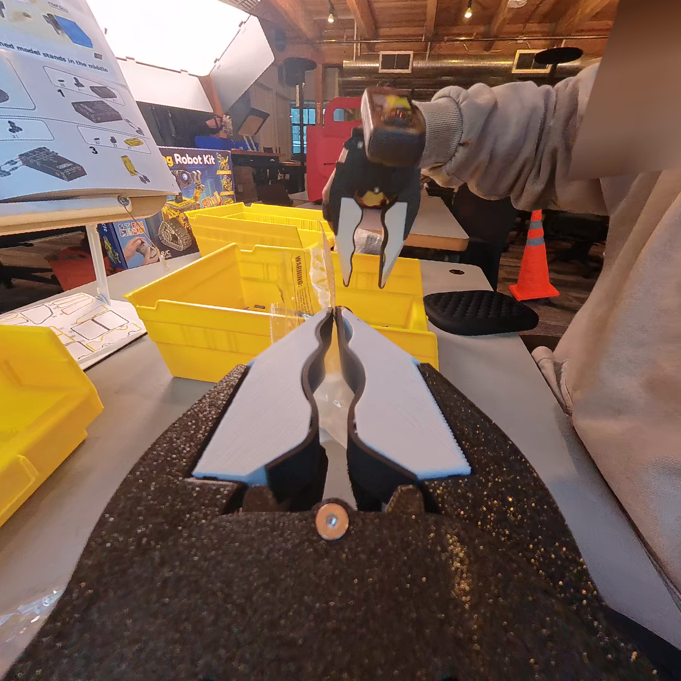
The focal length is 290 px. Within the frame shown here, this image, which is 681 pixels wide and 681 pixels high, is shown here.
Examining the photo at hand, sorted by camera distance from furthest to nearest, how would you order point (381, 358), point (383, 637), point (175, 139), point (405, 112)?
point (175, 139) → point (405, 112) → point (381, 358) → point (383, 637)

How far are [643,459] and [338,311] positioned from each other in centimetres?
24.0

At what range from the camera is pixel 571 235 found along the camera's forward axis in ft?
9.797

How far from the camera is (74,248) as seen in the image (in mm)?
2059

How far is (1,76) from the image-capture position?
265 millimetres

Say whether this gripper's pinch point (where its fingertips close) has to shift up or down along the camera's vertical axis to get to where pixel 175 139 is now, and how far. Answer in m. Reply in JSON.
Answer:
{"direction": "up", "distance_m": 0.440}

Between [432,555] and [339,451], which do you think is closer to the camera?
[432,555]

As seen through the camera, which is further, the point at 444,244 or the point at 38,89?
the point at 444,244

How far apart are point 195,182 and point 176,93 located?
0.174m

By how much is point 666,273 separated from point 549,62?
4356 mm

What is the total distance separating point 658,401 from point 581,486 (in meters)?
0.086

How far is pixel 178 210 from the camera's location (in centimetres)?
65.4

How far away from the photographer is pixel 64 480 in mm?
218

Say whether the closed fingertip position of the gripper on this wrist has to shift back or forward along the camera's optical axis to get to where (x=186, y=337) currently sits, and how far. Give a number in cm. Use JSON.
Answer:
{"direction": "forward", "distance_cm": 13.2}

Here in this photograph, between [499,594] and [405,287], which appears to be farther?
[405,287]

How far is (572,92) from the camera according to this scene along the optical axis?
340mm

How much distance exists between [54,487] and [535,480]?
0.307 meters

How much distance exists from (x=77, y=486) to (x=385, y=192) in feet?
1.234

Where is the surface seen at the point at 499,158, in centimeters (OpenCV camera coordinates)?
(21.0, -24.0, 37.8)

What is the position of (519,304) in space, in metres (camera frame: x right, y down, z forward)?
(0.308, -0.061, 0.491)

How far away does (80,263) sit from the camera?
6.393ft

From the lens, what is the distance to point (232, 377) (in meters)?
0.091

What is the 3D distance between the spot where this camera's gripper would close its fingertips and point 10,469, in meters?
0.222

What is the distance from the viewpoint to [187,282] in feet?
1.104

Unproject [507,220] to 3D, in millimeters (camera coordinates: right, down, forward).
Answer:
(591, -427, 1013)

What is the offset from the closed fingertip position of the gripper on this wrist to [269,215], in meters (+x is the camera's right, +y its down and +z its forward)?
(-0.194, -0.327, 0.627)

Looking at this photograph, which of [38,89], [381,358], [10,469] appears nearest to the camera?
[381,358]
